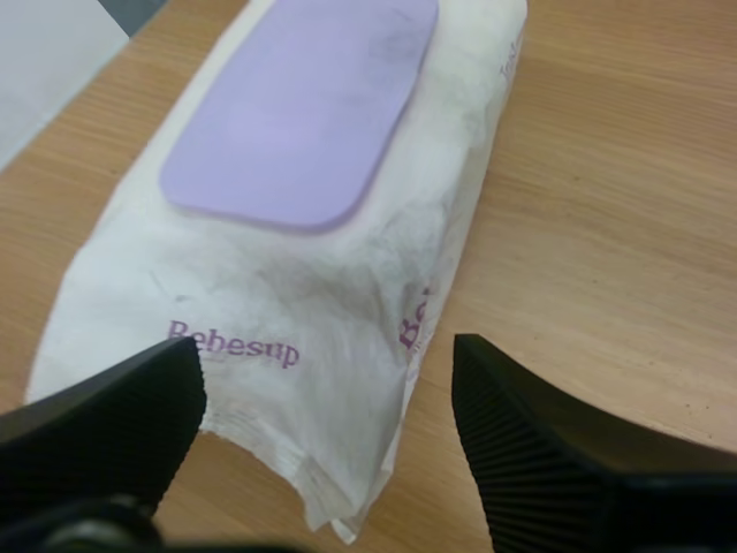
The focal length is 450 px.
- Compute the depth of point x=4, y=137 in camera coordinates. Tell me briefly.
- The depth of point x=4, y=137 is 9.6 in.
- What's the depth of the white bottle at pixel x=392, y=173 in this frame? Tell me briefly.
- There isn't a white bottle in this view.
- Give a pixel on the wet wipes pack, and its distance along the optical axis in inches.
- x=344, y=277, 4.9 in
